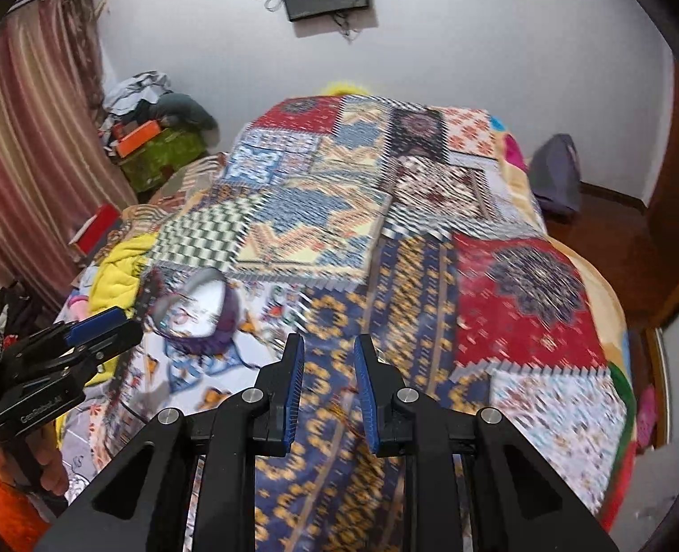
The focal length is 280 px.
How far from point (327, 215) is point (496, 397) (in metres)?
0.272

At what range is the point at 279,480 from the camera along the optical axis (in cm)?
17.2

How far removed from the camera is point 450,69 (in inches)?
38.24

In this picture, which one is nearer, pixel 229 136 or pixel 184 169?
pixel 184 169

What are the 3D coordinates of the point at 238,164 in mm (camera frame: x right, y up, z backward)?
(-238, 265, -587)

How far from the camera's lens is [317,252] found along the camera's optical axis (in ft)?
0.992

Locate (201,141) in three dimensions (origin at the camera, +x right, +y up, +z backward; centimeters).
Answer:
(-92.1, 91.4, -152.9)

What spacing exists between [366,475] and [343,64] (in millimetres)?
1522

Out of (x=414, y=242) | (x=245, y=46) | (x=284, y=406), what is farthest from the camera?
(x=245, y=46)

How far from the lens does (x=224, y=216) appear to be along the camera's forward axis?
1.214ft

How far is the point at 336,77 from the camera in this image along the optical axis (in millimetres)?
1157

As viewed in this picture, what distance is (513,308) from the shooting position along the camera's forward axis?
0.201 metres

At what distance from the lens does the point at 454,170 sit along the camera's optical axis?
0.541 metres

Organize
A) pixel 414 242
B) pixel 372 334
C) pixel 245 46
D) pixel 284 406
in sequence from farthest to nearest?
pixel 245 46 > pixel 414 242 > pixel 372 334 > pixel 284 406

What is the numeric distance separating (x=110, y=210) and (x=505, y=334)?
1471 mm

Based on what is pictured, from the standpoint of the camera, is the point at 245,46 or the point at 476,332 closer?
the point at 476,332

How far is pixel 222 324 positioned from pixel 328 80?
1.411m

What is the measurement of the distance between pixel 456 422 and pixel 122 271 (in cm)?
65.5

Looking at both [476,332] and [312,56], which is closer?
[476,332]

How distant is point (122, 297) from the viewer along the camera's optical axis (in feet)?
1.460

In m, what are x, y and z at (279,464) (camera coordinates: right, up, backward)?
(-0.047, -0.153, -0.183)

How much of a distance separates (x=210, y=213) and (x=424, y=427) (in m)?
0.419

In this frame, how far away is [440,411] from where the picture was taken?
0.230 feet
